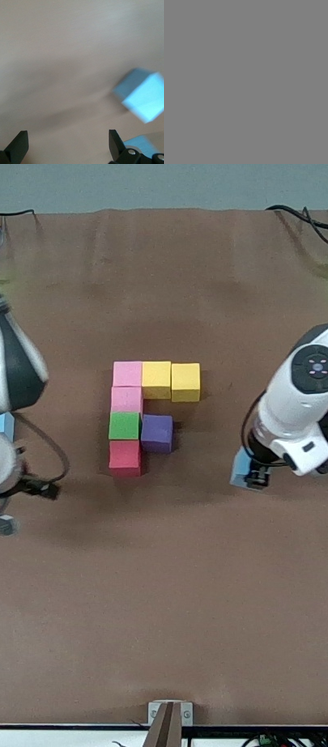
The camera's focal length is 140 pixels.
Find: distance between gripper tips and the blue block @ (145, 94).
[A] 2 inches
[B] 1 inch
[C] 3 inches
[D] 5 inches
D
